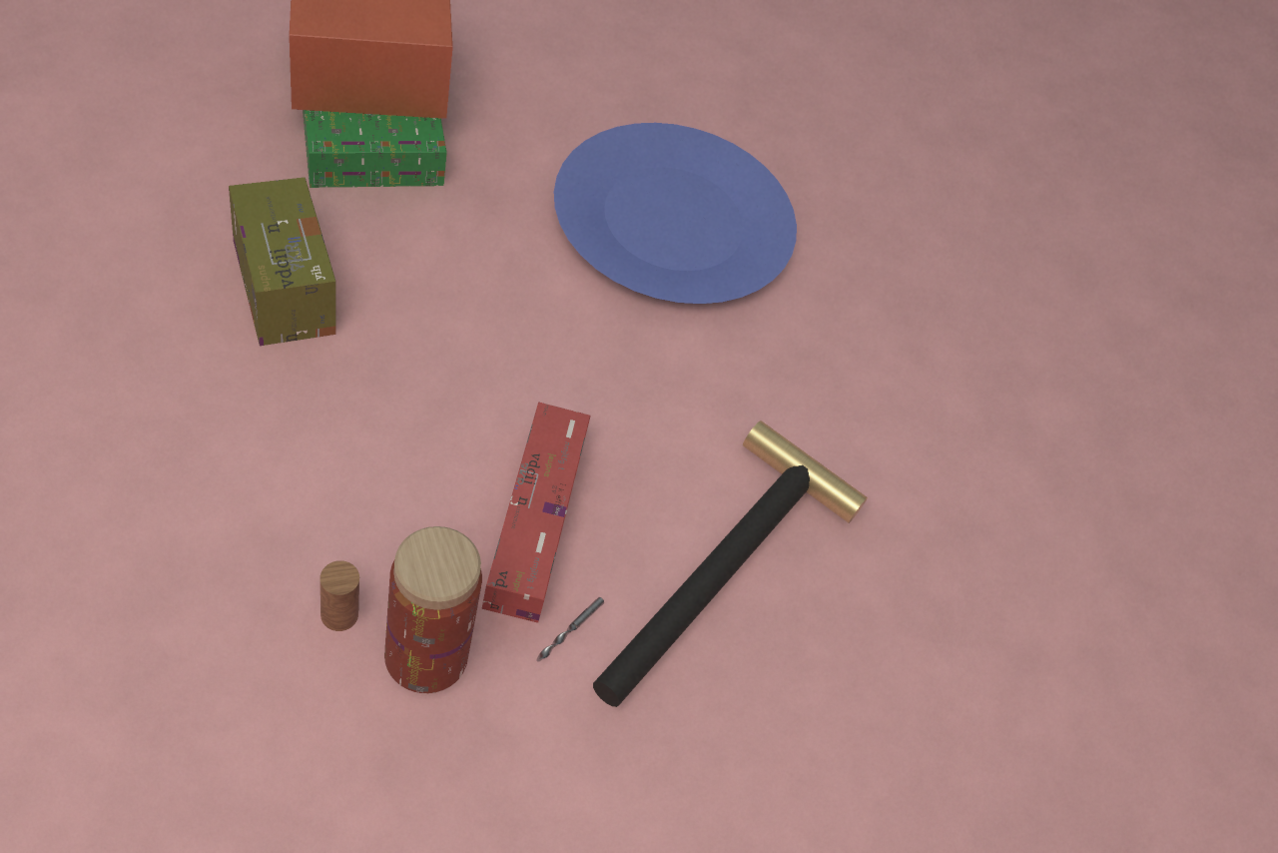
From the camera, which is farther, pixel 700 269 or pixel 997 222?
pixel 997 222

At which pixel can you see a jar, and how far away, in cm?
[431,608], 85.1 cm

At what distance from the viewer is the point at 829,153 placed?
54.20 inches

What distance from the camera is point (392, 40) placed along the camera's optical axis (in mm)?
1161

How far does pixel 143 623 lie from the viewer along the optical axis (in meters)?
0.948

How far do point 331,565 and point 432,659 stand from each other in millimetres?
103

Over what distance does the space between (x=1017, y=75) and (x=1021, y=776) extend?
2.780ft

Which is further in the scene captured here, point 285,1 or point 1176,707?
point 285,1

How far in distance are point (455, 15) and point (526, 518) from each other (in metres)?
0.639

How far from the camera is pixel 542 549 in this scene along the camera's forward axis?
998 millimetres

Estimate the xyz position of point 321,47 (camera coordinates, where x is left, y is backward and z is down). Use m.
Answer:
(0.275, -1.156, -0.329)

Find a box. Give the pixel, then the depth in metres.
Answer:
[283,261], 1.072 metres

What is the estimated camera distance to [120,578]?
96.4 centimetres

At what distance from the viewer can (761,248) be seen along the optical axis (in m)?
1.264

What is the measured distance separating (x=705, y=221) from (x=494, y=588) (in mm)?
471

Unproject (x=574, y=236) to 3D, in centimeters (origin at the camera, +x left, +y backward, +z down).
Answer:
(5.9, -122.2, -17.4)

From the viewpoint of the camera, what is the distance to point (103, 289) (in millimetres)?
1109

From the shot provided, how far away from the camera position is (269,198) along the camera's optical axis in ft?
3.635

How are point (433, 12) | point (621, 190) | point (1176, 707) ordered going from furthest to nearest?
point (621, 190) > point (433, 12) > point (1176, 707)
